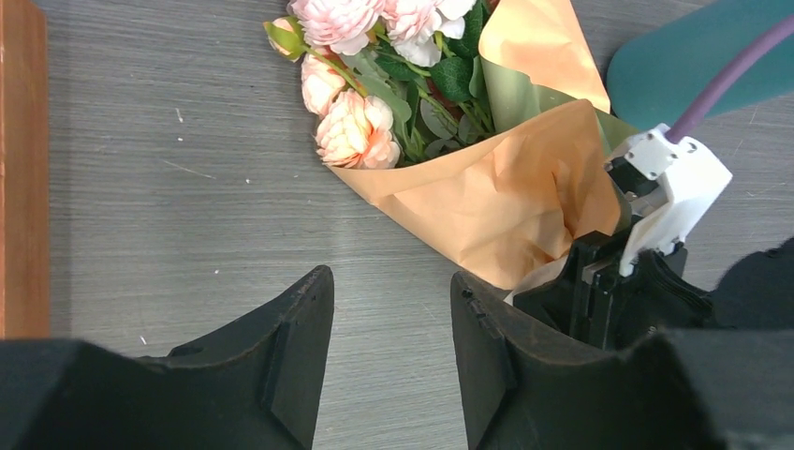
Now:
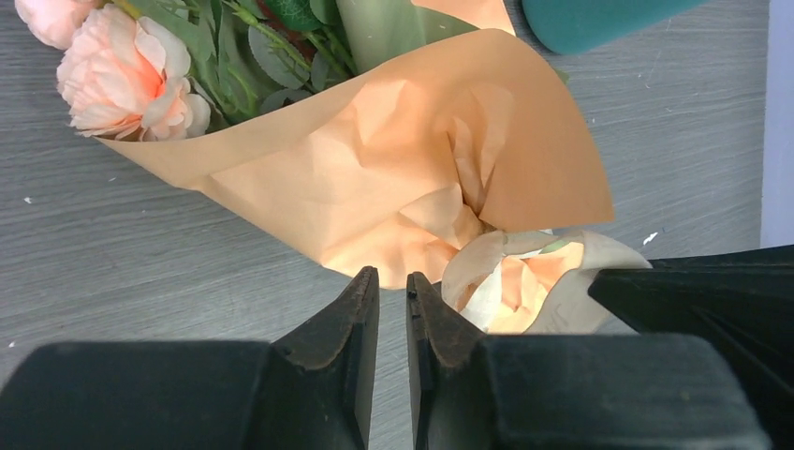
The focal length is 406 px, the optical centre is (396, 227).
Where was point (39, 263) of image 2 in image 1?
[243, 222]
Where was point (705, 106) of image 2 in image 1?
out of view
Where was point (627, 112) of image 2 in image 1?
hidden
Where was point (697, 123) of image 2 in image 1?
[784, 211]
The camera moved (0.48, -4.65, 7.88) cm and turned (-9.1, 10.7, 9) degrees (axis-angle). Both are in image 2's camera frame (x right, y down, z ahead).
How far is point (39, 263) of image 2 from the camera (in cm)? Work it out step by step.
Same point in image 1: (243, 222)
Lens distortion: small
With the camera's turn undone = (243, 222) rotated by (9.1, -10.7, -9) degrees = (143, 186)
Parallax in x = 143 − 39 = 104 px
Pixels from centre = 143 − 396 = -253 px
Depth = (focal length × move right − pixels from centre × move ahead) / parallax = (406 × 0.48 − (-253) × 7.88) / 104 = (194.88 − (-1993.64)) / 104 = 2188.52 / 104 = 21.0 cm
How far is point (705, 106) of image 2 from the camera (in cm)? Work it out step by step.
Same point in image 1: out of view, so can't triangulate
Estimated depth ≈ 48.9 cm
